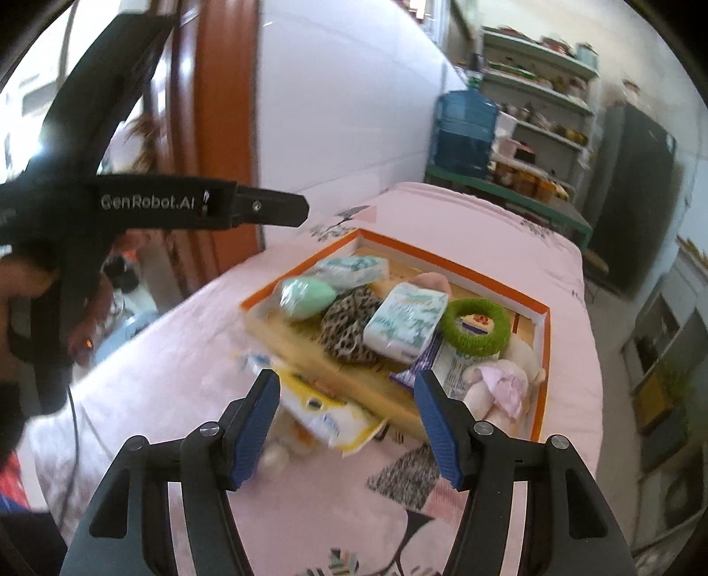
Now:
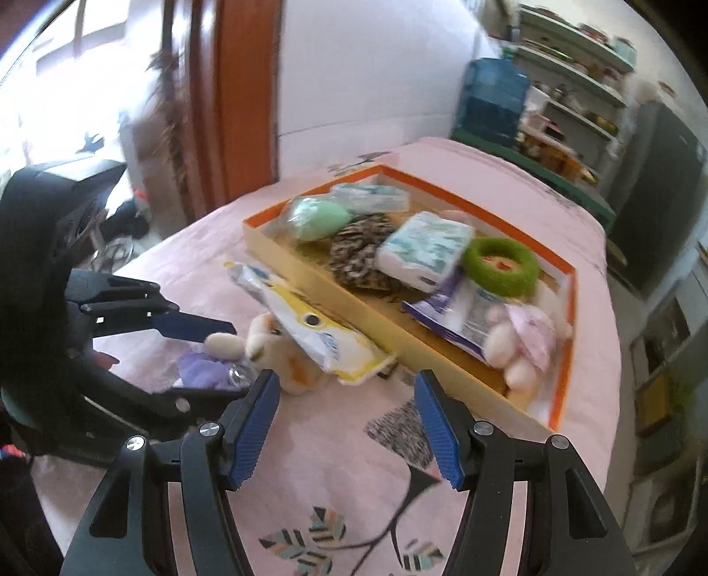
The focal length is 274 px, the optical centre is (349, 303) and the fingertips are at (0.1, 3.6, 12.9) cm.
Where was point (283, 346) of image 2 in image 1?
[288, 419]
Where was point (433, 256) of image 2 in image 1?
[413, 333]
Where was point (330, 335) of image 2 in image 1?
[330, 416]
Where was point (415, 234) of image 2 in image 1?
[396, 310]
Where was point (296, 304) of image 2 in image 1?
[299, 390]
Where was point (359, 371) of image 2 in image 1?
[356, 440]
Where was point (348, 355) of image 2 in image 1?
[346, 428]
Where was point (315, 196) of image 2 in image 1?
[303, 276]
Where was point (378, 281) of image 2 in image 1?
[366, 354]
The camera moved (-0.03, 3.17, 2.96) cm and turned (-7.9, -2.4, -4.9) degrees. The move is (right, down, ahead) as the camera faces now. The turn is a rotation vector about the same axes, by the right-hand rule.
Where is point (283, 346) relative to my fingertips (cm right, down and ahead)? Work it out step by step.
Same point in image 1: (288, 419)
Lens distortion: too large to triangulate
Depth ≈ 15.2 cm
Right of the camera ≈ -3.8 cm
Down from the camera ≈ 2.5 cm
From the fingertips = (right, down, depth) - fingertips = (-3.8, 2.5, 15.2) - (0.1, 3.6, 12.9) = (-3.9, -1.1, 2.3) cm
Between the fingers? no
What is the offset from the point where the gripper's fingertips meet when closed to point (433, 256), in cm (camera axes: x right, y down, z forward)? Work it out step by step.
Same point in image 1: (413, 333)
Lens distortion: small
Without the rotation = (413, 333) rotated by (7.9, 2.4, 4.9) degrees = (424, 301)
Shift in y = 301 - 256 = 45 px
Pixels from centre = 301 - 303 = -2 px
Depth = (focal length × move down - pixels from centre × move ahead) / shift = (274 × 3.17 - (-2) × 2.96) / 45 = (868.58 - (-5.92)) / 45 = 874.5 / 45 = 19.4 cm
Right of the camera ≈ 6.2 cm
Down from the camera ≈ -3.5 cm
From the fingertips = (right, down, depth) - fingertips = (6.2, -3.5, 19.4) - (0.1, 3.6, 12.9) = (6.1, -7.1, 6.5) cm
Between the fingers? no
